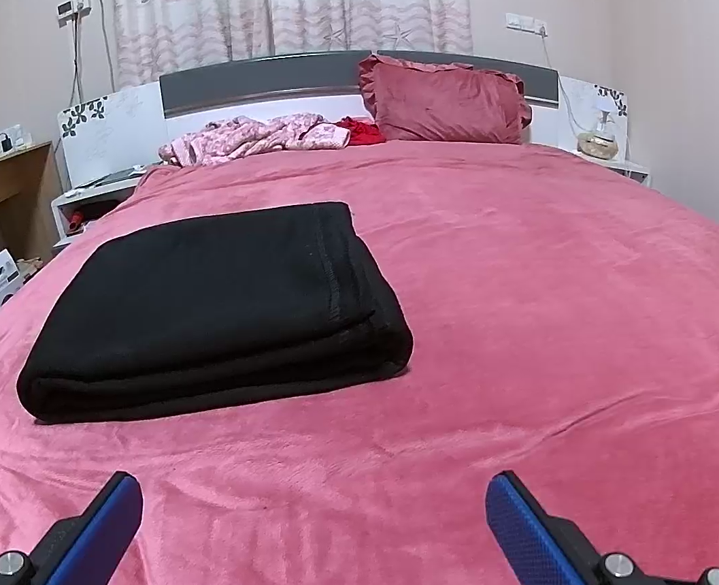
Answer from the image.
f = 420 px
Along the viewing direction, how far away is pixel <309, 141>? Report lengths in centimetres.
138.1
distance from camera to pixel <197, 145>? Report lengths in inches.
51.5
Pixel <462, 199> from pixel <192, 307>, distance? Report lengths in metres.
0.554
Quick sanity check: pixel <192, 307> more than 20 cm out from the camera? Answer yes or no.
yes
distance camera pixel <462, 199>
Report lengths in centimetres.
70.9
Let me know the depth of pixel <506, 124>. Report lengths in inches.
63.3
